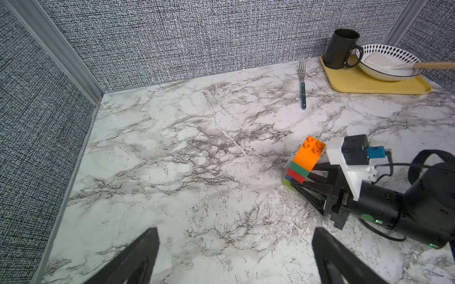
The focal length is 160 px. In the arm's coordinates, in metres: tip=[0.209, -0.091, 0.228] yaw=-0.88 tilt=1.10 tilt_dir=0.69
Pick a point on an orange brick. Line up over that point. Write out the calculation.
Orange brick: at (305, 159)
Going straight down, the gripper lands at: (232, 256)
Error right in the picture: about 0.117 m
Error up in the picture: about 0.117 m
Picture right, in the arm's axes = (cos(yaw), sin(yaw)) = (cos(-0.88), sin(-0.88)) = (0.637, -0.771)
Picture up, in the arm's axes = (-sin(yaw), cos(yaw)) = (0.771, 0.637)
Move = error right * picture right + error up * picture up = 0.117 * (0.637, -0.771) + 0.117 * (0.771, 0.637) = (0.165, -0.016) m
New position = tip + move = (0.209, -0.091) + (0.165, -0.016) = (0.374, -0.107) m
Length of the move = sqrt(0.165^2 + (-0.016)^2) = 0.166 m
Lined up already (within 0.02 m)? 0.166 >= 0.02, so no
